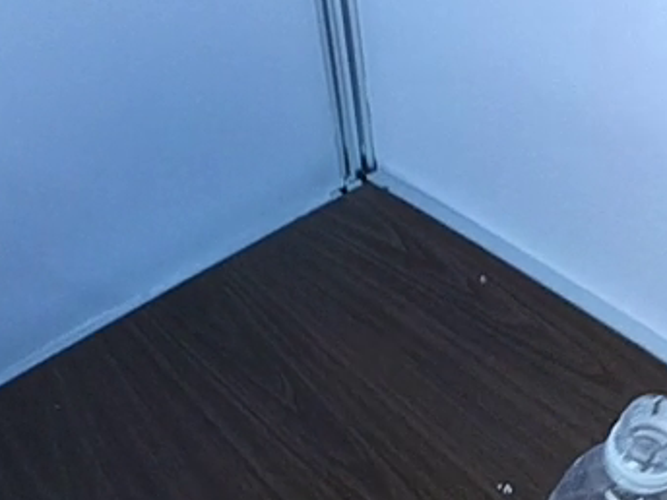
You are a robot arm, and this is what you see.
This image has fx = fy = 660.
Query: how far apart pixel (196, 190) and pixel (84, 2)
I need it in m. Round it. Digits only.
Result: 0.23
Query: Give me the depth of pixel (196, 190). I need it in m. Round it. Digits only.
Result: 0.66
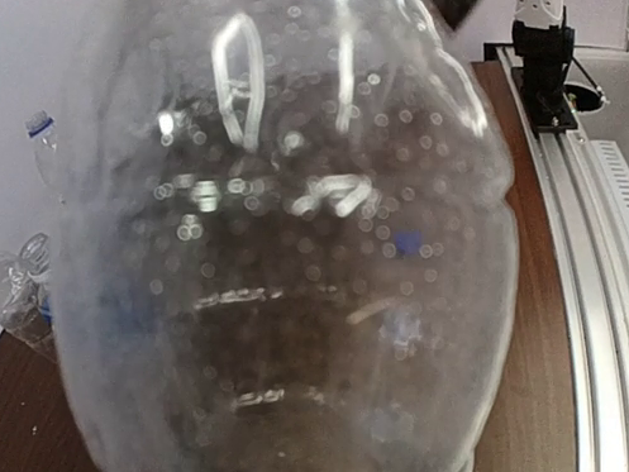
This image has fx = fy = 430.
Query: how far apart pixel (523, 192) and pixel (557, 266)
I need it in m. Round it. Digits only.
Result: 0.11
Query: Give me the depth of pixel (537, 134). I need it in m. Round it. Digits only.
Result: 0.52
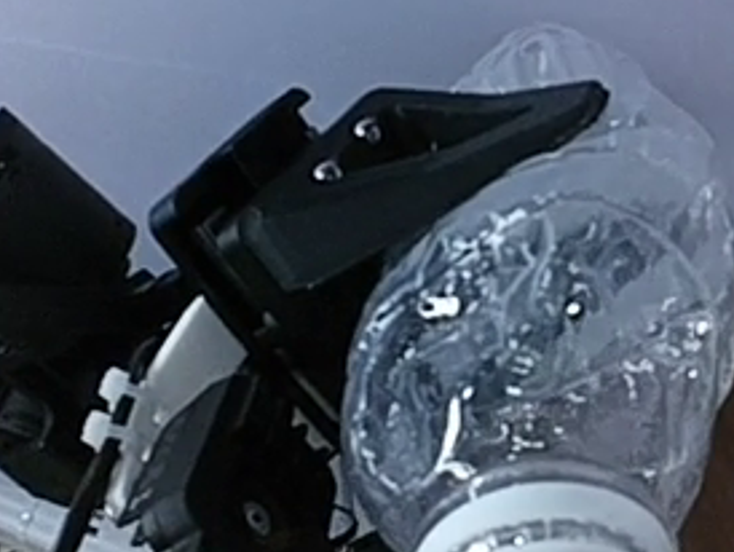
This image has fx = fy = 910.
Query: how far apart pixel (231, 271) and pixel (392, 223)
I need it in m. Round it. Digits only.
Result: 0.04
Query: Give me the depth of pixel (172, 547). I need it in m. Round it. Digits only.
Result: 0.15
